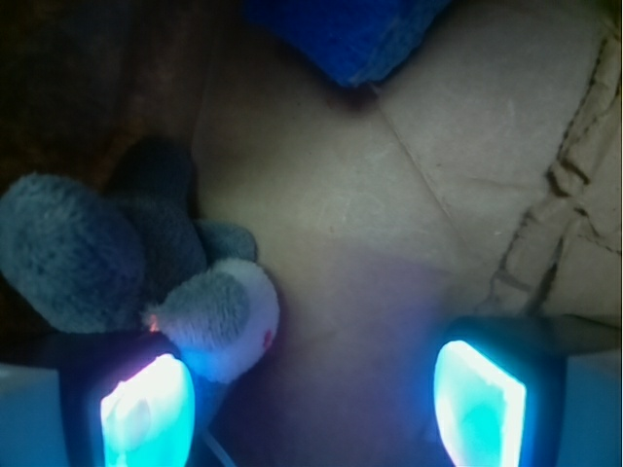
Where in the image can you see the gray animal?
(146, 268)

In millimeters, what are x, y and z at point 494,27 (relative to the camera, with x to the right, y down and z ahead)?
(47, -49, 70)

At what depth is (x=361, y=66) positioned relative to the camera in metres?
0.07

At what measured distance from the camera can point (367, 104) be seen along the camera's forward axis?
0.08m

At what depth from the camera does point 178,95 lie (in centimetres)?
9.4

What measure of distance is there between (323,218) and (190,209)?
4.3cm

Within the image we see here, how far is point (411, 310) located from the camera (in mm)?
77

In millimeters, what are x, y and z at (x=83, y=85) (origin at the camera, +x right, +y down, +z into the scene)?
(-54, -39, 77)

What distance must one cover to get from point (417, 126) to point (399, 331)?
0.05 m

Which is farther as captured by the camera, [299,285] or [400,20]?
[299,285]

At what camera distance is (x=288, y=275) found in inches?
3.47

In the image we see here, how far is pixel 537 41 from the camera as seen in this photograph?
2.61 inches

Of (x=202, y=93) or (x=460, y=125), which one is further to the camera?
(x=202, y=93)

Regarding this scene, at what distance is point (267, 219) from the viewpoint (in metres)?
0.09

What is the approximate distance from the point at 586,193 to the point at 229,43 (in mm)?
100

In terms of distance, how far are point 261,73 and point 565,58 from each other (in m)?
0.07

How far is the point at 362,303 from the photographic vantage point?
3.20 inches

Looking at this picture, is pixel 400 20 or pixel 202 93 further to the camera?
pixel 202 93
